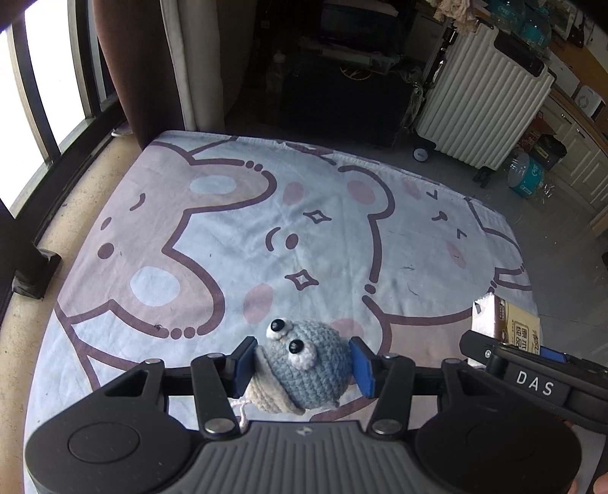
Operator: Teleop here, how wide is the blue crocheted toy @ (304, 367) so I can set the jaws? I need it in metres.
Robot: 0.05 m
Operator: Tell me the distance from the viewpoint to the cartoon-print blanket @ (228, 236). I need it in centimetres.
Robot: 33 cm
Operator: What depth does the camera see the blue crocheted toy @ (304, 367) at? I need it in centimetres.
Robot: 12 cm
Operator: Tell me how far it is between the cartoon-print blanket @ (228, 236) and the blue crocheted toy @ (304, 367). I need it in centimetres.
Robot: 25 cm
